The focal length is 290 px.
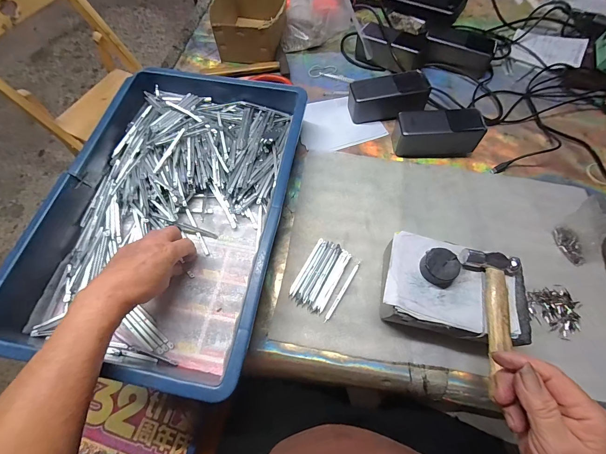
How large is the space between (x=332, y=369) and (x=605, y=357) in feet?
1.080

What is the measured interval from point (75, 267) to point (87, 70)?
4.317 feet

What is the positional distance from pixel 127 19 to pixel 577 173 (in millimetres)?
1834

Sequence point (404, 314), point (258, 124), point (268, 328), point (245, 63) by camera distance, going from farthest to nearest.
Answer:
point (245, 63) > point (258, 124) > point (268, 328) > point (404, 314)

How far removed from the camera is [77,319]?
255 mm

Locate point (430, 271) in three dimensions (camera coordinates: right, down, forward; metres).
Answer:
(0.142, 0.050, 0.323)

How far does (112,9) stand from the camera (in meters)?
1.413

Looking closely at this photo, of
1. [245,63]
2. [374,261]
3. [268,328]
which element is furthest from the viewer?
[245,63]

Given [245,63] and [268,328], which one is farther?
[245,63]

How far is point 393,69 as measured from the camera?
0.555 metres

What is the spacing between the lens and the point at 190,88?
476 mm

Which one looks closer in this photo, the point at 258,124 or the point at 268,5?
the point at 258,124

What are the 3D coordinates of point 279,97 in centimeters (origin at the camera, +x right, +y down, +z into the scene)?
(-3.7, -20.7, 46.5)

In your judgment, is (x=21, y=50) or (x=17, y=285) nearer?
(x=17, y=285)

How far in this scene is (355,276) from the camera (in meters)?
0.402

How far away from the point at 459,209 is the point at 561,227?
135mm

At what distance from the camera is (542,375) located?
0.740 feet

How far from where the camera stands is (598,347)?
13.97 inches

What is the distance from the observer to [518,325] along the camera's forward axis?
314 millimetres

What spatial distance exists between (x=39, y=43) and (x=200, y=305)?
1809 mm

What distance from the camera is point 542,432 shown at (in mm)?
212

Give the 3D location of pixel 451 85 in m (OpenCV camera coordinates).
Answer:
(0.281, -0.268, 0.550)

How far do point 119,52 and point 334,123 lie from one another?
29.57 inches
